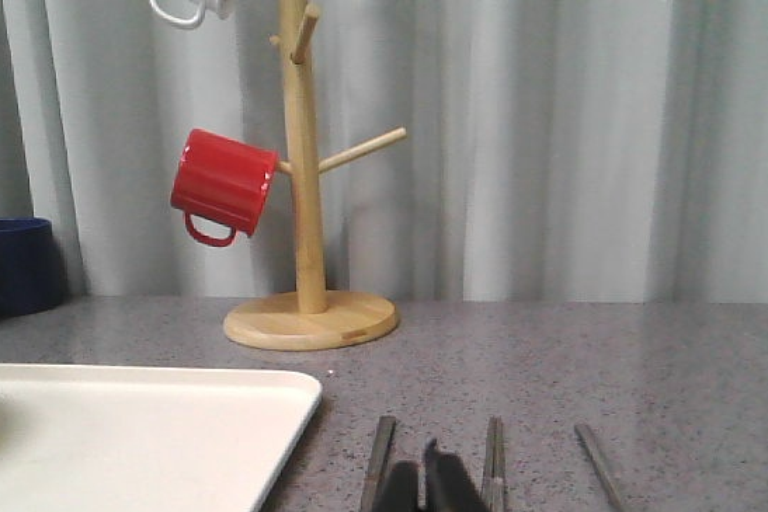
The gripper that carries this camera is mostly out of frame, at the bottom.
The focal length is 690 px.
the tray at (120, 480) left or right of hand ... left
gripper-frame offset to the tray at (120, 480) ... 15.3 cm to the left, 12.8 cm down and 20.2 cm forward
